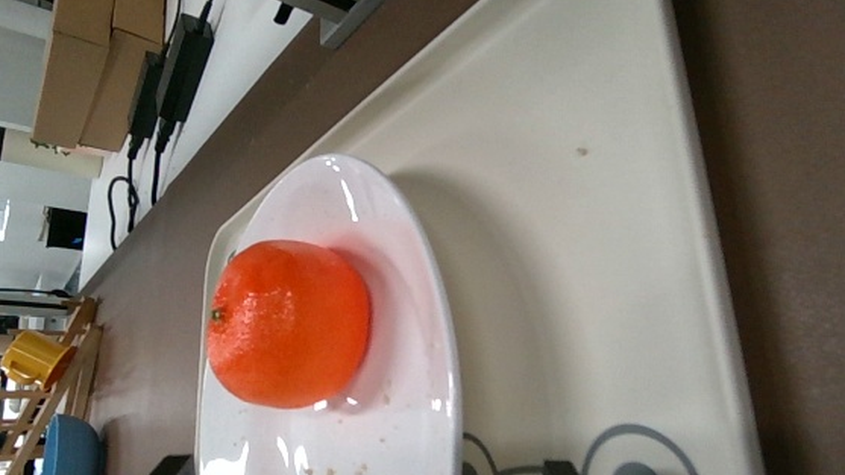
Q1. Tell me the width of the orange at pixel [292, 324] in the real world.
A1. 6.6 cm

